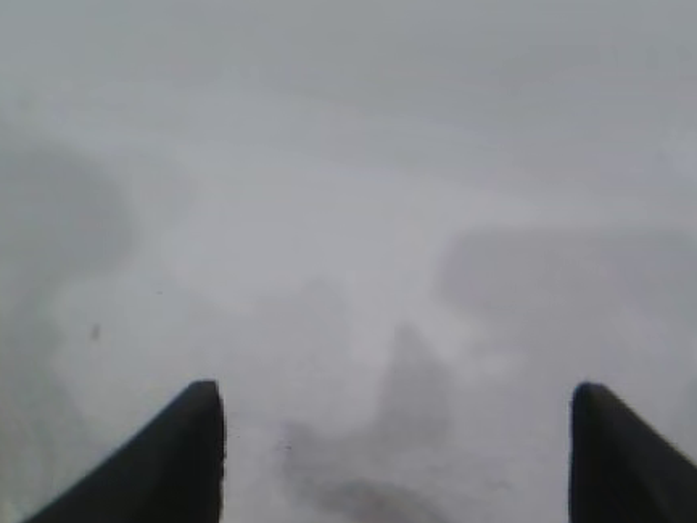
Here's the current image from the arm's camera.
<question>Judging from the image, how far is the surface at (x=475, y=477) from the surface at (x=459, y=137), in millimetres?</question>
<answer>102 mm</answer>
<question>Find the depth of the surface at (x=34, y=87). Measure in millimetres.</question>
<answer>300 mm</answer>
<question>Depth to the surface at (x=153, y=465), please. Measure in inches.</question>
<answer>3.8 in</answer>
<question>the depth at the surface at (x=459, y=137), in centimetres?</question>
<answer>25.4 cm</answer>
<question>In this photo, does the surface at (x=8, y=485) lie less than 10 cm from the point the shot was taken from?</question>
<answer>no</answer>
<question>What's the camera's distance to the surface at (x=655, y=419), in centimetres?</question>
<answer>22.6 cm</answer>
